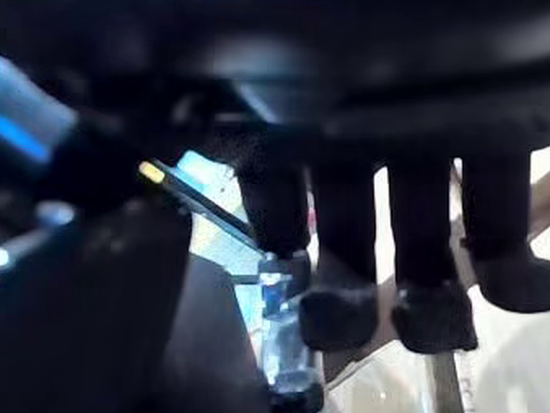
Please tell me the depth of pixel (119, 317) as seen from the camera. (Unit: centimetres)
6.0 cm
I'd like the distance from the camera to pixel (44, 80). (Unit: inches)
2.3 in
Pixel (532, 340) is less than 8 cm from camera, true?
nope
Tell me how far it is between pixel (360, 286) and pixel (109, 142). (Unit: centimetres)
6.6 cm
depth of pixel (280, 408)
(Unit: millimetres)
103 mm
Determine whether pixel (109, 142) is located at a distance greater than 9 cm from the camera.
nope
